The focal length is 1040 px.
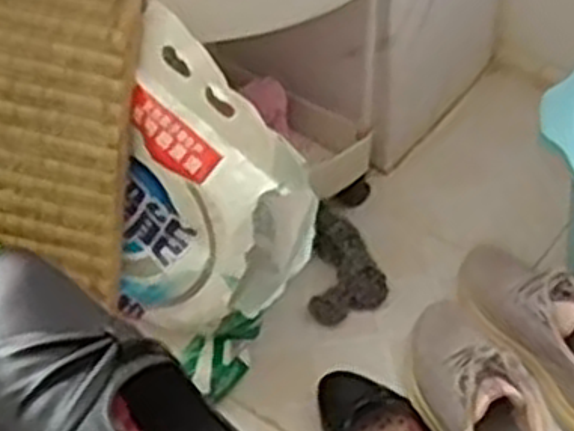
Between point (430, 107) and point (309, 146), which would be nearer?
point (309, 146)

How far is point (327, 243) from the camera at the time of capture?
45.11 inches

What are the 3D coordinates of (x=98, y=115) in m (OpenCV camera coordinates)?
(-0.155, -0.083, 0.898)

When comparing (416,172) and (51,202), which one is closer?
(51,202)

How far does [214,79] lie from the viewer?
2.825ft

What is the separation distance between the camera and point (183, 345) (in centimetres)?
100.9

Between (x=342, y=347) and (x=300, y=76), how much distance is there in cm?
32.1

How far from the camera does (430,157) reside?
142.0 centimetres

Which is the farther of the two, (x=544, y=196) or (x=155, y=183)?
(x=544, y=196)

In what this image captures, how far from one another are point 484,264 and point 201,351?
1.037ft

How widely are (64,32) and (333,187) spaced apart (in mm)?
421

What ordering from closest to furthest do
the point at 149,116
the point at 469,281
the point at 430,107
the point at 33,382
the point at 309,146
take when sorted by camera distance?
the point at 33,382
the point at 149,116
the point at 469,281
the point at 309,146
the point at 430,107

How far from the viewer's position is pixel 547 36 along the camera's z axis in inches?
51.39

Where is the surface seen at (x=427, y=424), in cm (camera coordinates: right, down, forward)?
(13.3, 19.9, 98.2)

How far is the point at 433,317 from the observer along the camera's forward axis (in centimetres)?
104.4

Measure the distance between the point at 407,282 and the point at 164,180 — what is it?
32.7cm

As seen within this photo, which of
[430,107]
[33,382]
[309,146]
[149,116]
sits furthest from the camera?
[430,107]

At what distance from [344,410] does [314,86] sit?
396 millimetres

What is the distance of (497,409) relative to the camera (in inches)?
36.25

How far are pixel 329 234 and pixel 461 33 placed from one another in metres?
0.365

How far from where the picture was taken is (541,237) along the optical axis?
3.970ft

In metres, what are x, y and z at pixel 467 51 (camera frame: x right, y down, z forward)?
(0.236, -0.214, 1.352)

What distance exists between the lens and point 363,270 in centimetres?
110.0
